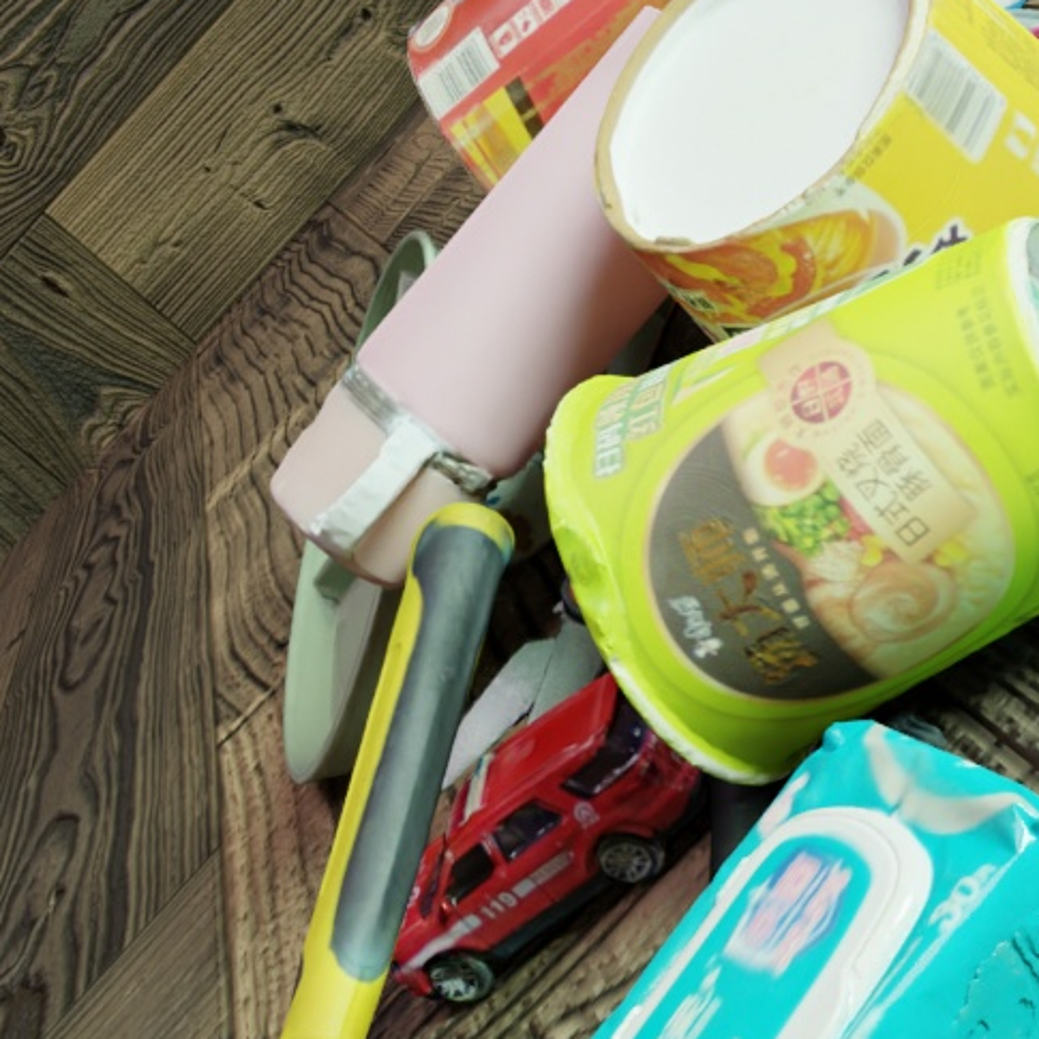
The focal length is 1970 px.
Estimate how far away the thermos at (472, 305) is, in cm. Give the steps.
Opposite edges: (659, 22), (269, 489)
Actual size parallel to the image plane ≈ 19.3 cm
Apparent size = √((659 - 269)² + (489 - 22)²) = 608 px
Depth = focal length × actual size / apparent size = 1970 × 19.3 / 608 = 62.5 cm
